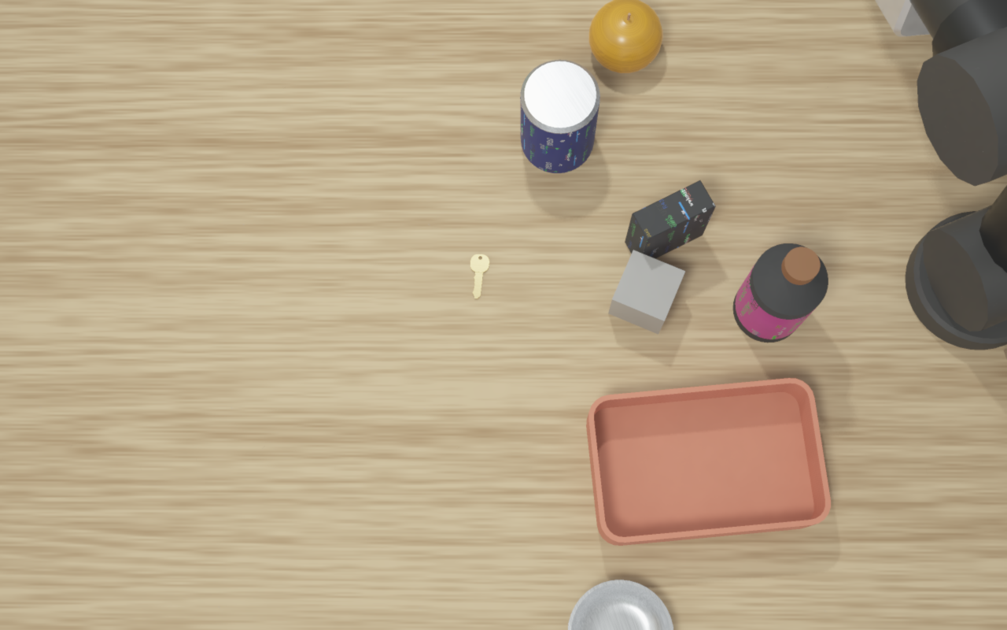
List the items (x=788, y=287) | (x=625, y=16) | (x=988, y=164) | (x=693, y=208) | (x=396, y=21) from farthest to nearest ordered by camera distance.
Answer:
(x=396, y=21) → (x=625, y=16) → (x=693, y=208) → (x=788, y=287) → (x=988, y=164)

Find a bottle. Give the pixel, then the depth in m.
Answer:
(780, 292), 1.039 m

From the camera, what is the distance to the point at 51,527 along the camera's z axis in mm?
1122

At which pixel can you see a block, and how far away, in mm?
[646, 291], 1114 mm

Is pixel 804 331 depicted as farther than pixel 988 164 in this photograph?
Yes

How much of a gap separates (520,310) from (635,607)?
300 mm

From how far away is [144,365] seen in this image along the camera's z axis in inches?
45.63

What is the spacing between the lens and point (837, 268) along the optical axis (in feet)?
3.84

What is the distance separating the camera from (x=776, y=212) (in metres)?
1.19

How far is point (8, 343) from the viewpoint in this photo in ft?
3.83

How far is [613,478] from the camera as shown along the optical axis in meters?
1.12

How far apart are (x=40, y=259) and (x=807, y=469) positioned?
2.543 ft

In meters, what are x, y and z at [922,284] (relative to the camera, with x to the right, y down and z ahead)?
(0.396, -0.029, 1.129)

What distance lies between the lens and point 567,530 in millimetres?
1112

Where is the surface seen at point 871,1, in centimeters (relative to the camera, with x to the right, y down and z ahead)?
(38.3, -32.6, 124.2)

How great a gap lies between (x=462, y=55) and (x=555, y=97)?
0.569ft

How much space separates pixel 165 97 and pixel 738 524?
71.4 centimetres

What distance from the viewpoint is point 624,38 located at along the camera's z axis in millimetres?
1166

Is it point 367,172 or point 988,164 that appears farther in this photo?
point 367,172
